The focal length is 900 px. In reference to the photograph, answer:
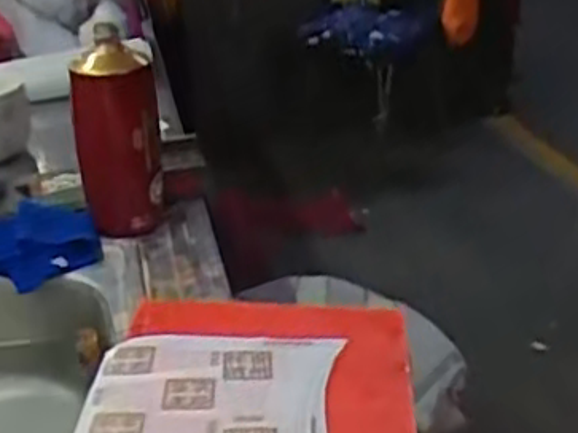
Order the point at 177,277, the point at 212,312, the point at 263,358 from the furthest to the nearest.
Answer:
the point at 177,277
the point at 212,312
the point at 263,358

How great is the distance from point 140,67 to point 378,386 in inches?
16.08

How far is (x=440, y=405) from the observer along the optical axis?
3.673 ft

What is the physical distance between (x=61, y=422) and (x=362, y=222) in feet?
7.447

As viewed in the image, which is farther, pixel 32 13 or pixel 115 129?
pixel 32 13

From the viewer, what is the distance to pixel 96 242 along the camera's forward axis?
0.860 metres

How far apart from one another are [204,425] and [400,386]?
0.150 meters

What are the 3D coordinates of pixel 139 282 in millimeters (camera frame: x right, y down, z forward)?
(-137, 61, 824)

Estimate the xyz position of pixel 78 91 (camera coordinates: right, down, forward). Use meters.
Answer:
(-0.197, -0.117, 0.840)

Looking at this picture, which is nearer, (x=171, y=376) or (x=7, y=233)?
(x=171, y=376)

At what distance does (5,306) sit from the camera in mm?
842

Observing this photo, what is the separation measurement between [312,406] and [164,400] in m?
0.102

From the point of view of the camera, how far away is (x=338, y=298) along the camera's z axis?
1352mm

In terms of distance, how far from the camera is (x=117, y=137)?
0.877 meters

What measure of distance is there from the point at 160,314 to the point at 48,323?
169mm

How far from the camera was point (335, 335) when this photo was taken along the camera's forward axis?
70.5 centimetres

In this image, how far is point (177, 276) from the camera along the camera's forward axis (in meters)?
0.822

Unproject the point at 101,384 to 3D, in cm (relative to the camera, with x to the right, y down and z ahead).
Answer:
(-13.5, 12.1, 64.2)

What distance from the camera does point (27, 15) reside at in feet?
5.178

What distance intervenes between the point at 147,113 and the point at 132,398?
363mm

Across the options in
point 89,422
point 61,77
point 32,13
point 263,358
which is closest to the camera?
point 89,422

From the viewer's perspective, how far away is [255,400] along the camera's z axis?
0.624m
